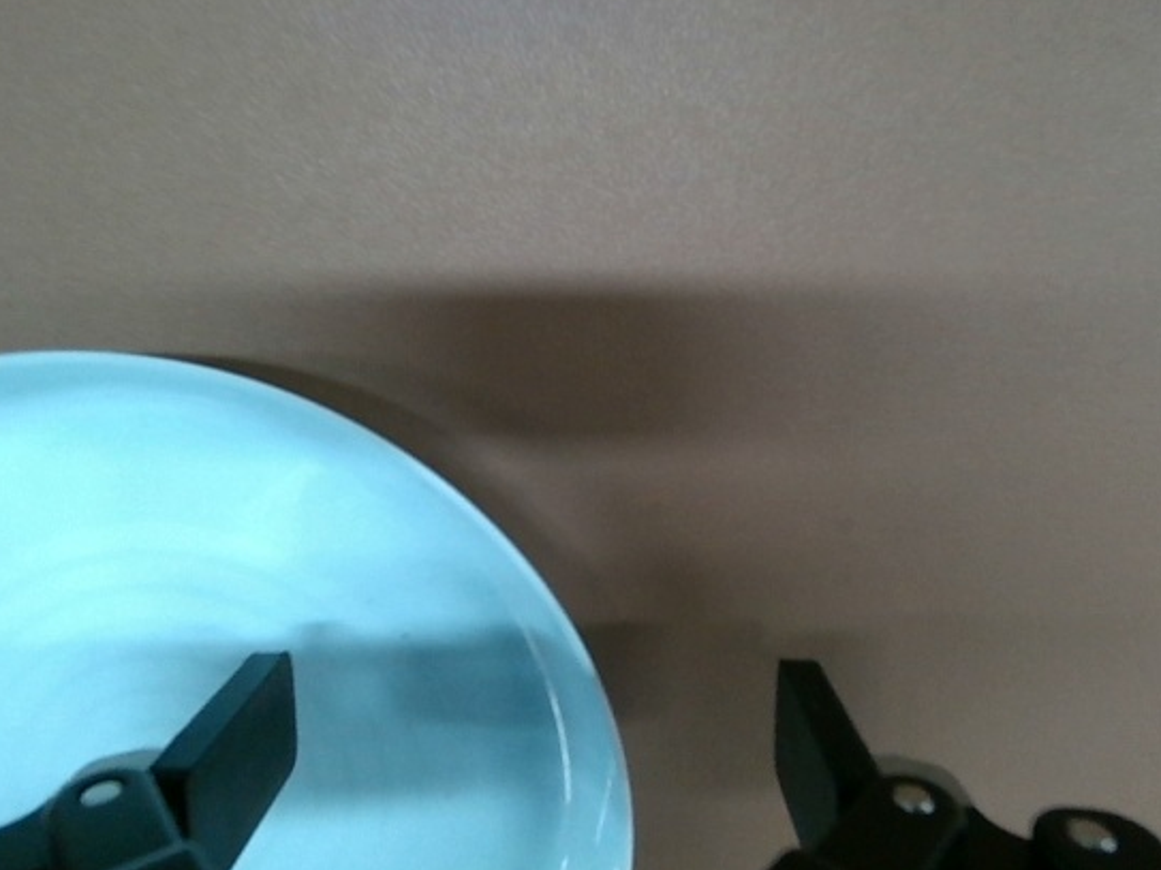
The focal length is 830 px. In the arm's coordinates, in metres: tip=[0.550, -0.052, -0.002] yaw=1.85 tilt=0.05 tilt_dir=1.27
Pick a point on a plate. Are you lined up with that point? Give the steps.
Plate: pixel (167, 548)
Where the gripper would land: (543, 680)
Error right in the image ≈ -0.070 m
Error up in the image ≈ 0.031 m
Image right, in the arm's axes = (cos(yaw), sin(yaw)) = (cos(1.85), sin(1.85)) = (-0.276, 0.961)
Image up, in the arm's axes = (-sin(yaw), cos(yaw)) = (-0.961, -0.276)
Move = error right * image right + error up * image up = -0.070 * (-0.276, 0.961) + 0.031 * (-0.961, -0.276) = (-0.010, -0.076) m
New position = tip + move = (0.550, -0.052) + (-0.010, -0.076) = (0.540, -0.128) m
Distance to move = sqrt((-0.010)^2 + (-0.076)^2) = 0.077 m
Lined up (within 0.02 m)? 0.077 >= 0.02, so no
